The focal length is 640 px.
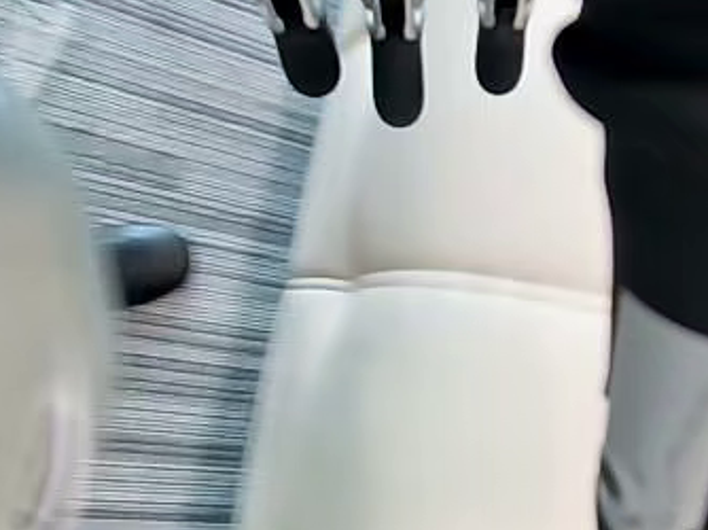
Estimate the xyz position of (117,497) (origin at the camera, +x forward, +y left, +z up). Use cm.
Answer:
(57.4, 18.4, -18.4)

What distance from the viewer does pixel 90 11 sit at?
610 millimetres

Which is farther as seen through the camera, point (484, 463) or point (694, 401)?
point (484, 463)

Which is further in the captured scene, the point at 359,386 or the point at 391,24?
the point at 359,386

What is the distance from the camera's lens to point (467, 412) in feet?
0.93

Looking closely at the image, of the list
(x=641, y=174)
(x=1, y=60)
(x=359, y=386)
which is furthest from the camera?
(x=1, y=60)

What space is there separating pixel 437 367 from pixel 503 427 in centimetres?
4.5

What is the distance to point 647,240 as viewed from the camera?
0.185 feet

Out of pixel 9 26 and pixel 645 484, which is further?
pixel 9 26

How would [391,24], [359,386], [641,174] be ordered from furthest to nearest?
[359,386], [391,24], [641,174]

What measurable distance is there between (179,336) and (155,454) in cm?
9.8

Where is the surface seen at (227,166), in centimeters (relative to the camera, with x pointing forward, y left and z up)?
(63.6, 11.7, 9.6)

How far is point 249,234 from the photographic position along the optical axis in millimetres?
636

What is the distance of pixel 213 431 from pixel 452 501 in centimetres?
36.7

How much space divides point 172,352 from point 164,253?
0.09 m

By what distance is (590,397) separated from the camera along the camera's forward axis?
264 mm

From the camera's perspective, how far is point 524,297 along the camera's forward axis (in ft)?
0.93

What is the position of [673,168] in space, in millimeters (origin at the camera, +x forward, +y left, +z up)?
(52, -28, 8)

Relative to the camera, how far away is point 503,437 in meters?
0.27

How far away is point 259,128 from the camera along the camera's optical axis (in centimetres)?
65.0

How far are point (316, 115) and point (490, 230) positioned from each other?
40.8cm

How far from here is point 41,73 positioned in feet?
1.93
